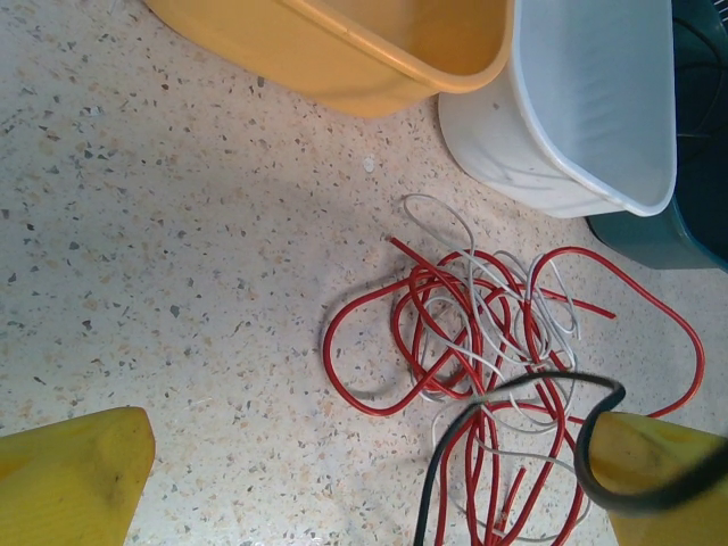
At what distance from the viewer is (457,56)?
20.6 cm

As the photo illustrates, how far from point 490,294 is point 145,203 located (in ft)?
0.584

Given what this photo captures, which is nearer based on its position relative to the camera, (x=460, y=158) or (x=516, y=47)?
(x=516, y=47)

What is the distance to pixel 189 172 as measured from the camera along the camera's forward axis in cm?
17.0

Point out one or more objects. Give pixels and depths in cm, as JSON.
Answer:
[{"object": "dark teal bin", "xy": [689, 171], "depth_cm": 41.0}]

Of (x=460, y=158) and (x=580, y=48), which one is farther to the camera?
(x=580, y=48)

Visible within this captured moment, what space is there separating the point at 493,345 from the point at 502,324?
0.019 m

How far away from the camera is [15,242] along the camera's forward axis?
0.447ft

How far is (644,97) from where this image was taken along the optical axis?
30.0 cm

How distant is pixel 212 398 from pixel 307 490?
0.189 feet

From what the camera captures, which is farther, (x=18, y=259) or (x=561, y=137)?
(x=561, y=137)

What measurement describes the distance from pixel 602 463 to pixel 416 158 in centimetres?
18.5

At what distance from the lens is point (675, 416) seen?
0.399m

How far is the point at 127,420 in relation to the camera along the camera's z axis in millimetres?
86

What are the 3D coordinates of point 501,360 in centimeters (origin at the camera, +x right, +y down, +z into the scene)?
(7.9, 5.0, 25.4)

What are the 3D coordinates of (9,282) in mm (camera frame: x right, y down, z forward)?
(-109, 3, 134)

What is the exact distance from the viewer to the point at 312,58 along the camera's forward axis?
161 mm

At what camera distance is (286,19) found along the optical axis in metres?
0.141
